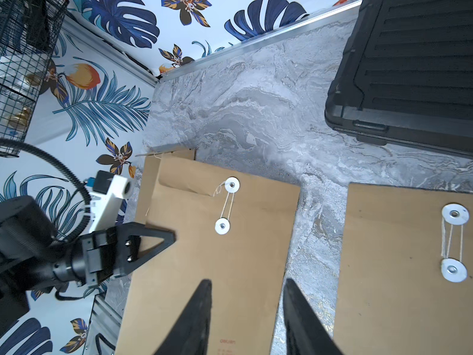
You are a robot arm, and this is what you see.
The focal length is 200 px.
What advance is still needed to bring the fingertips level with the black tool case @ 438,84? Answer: roughly 189 mm
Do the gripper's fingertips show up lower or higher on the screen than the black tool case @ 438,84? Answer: lower
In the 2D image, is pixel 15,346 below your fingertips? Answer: yes
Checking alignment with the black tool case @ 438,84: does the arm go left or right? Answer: right
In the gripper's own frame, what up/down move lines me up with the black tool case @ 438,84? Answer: up: 73 mm
